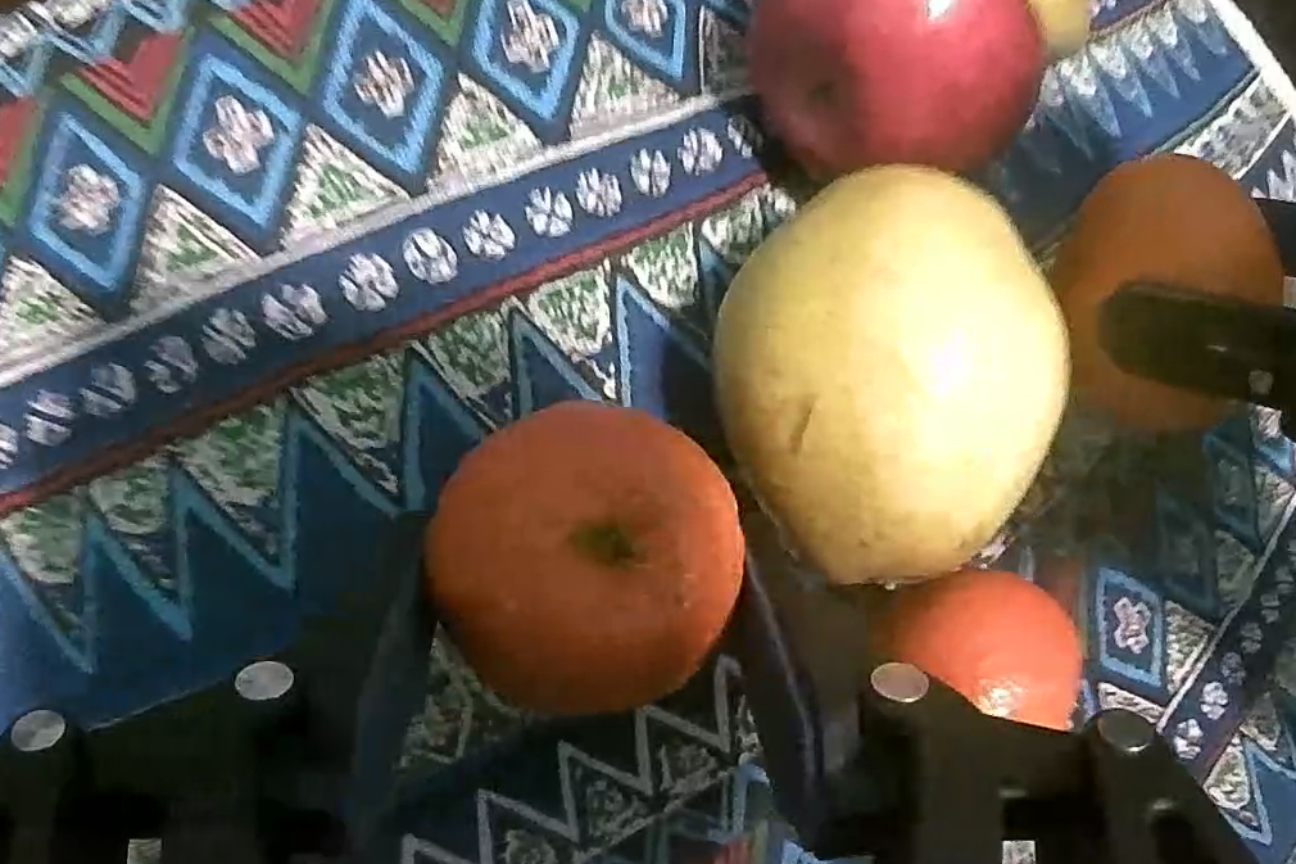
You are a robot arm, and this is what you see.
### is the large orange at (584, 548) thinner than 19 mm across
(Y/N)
N

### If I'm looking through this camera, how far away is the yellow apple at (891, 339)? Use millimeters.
About 113 mm

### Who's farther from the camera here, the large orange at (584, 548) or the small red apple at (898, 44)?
The small red apple

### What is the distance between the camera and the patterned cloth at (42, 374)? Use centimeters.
About 13.1 cm

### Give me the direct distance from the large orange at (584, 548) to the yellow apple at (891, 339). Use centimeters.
About 5.8 cm

